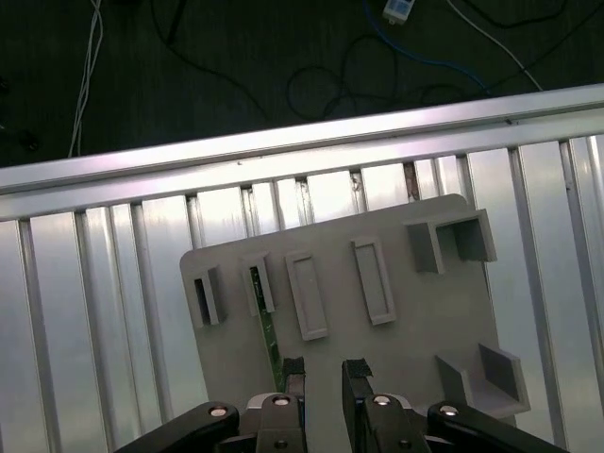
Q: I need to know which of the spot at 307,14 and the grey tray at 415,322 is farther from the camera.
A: The spot at 307,14
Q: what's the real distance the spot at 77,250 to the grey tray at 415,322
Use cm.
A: 24.3 centimetres
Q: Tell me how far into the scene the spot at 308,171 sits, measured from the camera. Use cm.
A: 26.9 centimetres
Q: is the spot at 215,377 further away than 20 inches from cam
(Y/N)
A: N
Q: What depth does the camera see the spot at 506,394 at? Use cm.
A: 23.6 centimetres
